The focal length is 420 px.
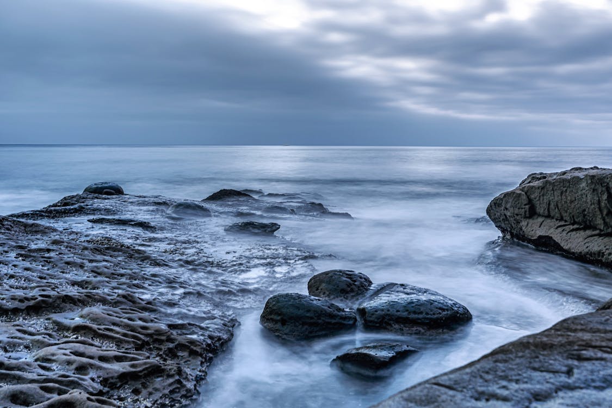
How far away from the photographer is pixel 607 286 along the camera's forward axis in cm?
603

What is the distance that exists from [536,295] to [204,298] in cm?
463

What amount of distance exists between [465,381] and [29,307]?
11.7ft

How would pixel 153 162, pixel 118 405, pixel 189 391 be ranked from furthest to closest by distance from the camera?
pixel 153 162, pixel 189 391, pixel 118 405

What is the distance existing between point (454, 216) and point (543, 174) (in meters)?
5.46

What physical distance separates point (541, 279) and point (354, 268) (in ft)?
9.72

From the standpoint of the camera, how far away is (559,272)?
6.74 m

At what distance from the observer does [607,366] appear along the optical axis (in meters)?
1.70

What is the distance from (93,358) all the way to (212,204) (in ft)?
33.4

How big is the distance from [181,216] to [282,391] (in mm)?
7946

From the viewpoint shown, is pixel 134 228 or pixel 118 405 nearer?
pixel 118 405

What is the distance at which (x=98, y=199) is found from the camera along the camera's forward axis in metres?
11.8

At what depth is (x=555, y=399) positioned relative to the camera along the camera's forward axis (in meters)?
1.54

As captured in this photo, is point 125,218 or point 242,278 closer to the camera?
point 242,278

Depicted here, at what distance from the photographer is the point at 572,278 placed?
646 centimetres

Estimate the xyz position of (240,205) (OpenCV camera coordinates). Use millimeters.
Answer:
(-2120, 61, 13438)

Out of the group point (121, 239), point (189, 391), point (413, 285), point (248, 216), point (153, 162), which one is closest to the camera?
point (189, 391)

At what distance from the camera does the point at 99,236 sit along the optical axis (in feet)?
23.3

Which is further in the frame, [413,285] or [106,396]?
[413,285]

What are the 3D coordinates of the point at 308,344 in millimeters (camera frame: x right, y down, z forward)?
(28, 1450, 4301)

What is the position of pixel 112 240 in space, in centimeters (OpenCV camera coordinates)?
(-323, 60, 697)

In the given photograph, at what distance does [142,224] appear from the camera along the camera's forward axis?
882 cm

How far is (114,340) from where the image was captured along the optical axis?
131 inches
